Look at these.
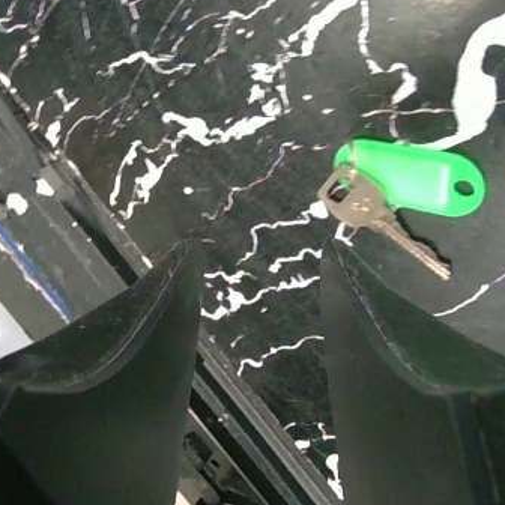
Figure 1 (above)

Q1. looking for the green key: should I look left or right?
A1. right

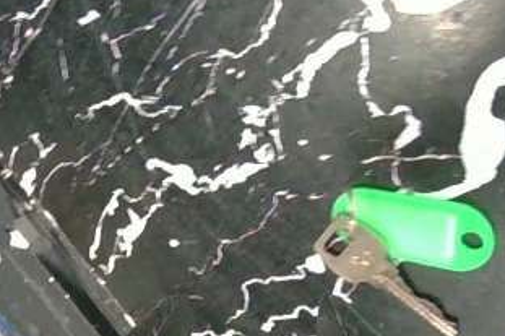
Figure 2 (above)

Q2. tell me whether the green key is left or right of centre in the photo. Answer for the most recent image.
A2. right

